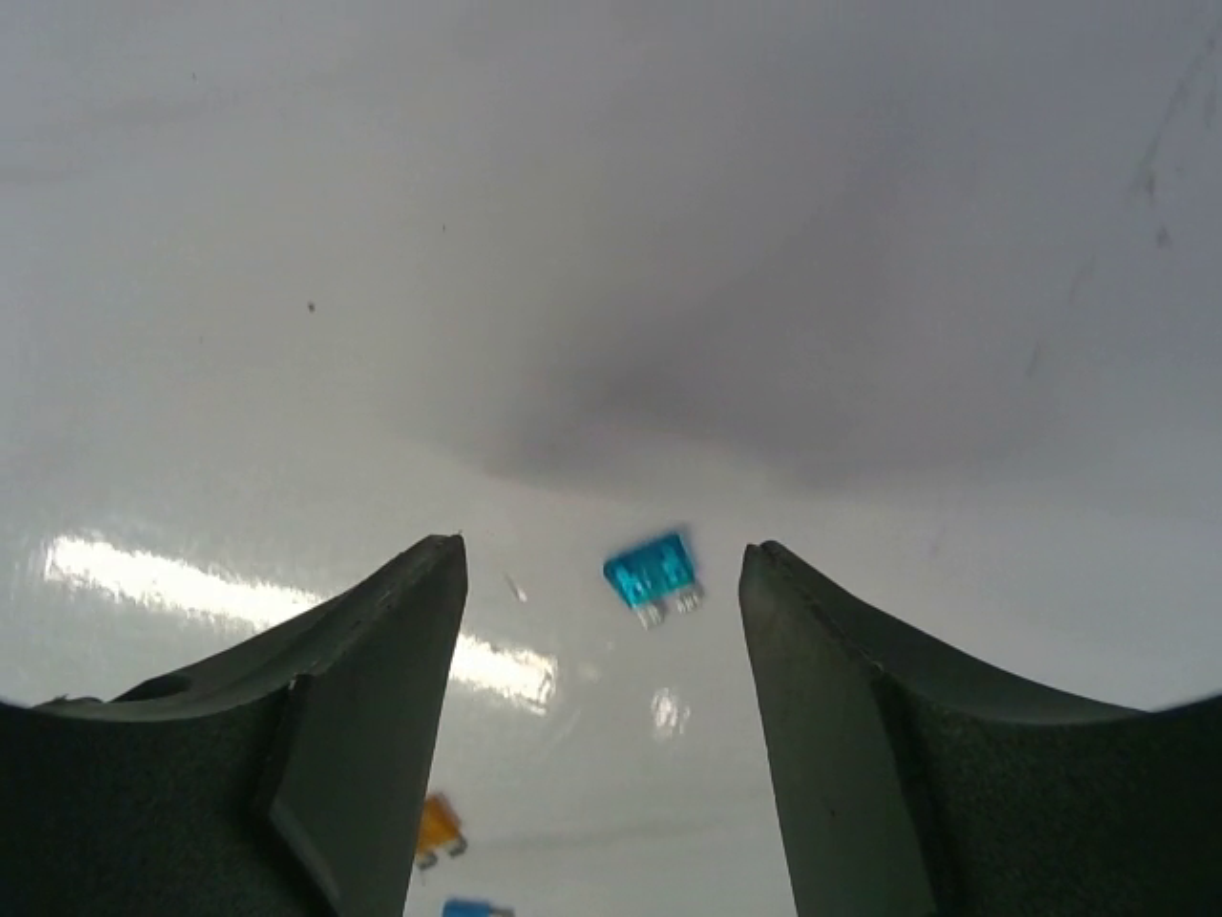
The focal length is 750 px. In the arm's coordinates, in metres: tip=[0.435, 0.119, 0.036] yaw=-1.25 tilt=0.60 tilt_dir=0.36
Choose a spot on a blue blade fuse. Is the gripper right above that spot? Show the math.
Blue blade fuse: pixel (652, 574)
Where the gripper would land: (595, 513)
Offset right in the picture ~ 0.013 m
Offset up in the picture ~ -0.015 m
Picture right, in the arm's axes = (cos(yaw), sin(yaw)) = (cos(-1.25), sin(-1.25)) = (0.315, -0.949)
Picture up, in the arm's axes = (-sin(yaw), cos(yaw)) = (0.949, 0.315)
Move = offset right * picture right + offset up * picture up = 0.013 * (0.315, -0.949) + (-0.015) * (0.949, 0.315) = (-0.010, -0.017) m
Goal = tip + move = (0.435, 0.119) + (-0.010, -0.017) = (0.425, 0.102) m
Length of the move = sqrt((-0.010)**2 + (-0.017)**2) = 0.01972 m
Lined up (within 0.02 m)? 0.01972 < 0.02, so yes
